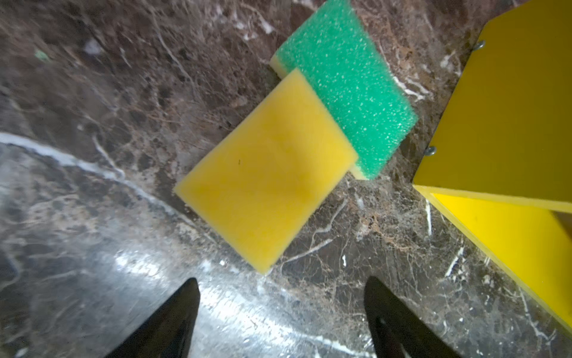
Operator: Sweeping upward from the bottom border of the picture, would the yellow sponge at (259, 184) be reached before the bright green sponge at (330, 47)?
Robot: Yes.
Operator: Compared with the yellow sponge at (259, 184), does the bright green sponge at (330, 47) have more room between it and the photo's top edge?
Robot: No.
